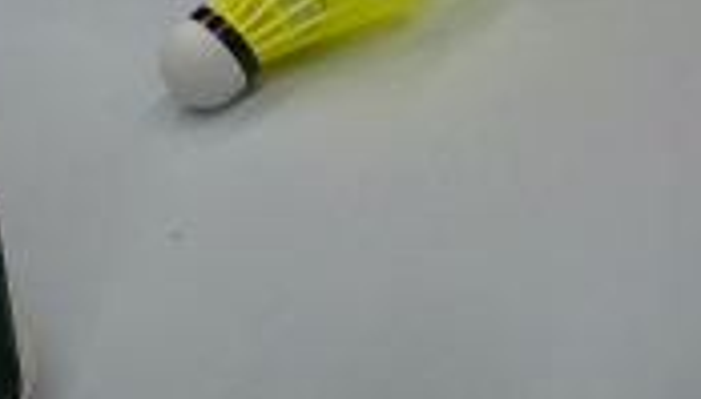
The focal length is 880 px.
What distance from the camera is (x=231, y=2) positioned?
265 millimetres

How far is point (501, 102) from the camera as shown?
25.0 centimetres

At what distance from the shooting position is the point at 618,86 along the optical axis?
0.25 m

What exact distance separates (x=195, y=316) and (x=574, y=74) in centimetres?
12.9

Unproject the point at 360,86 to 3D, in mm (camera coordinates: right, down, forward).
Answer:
(3, -33, 269)

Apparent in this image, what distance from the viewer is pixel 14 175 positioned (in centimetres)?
26.4

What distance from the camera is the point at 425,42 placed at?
28.4cm

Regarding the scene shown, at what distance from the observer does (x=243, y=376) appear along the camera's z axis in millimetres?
184

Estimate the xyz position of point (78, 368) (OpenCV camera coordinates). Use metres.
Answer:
(-0.061, 0.038, 0.193)

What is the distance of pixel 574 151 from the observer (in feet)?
0.74

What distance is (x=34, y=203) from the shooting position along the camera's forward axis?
249 millimetres

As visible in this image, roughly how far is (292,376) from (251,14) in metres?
0.13

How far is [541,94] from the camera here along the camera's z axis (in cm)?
25.0

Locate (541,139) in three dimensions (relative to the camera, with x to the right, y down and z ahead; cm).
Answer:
(5.0, -1.5, 23.3)

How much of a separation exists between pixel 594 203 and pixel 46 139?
0.17 metres

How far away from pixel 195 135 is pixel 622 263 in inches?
5.22

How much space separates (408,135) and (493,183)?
3.4 cm

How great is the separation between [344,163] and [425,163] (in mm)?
22
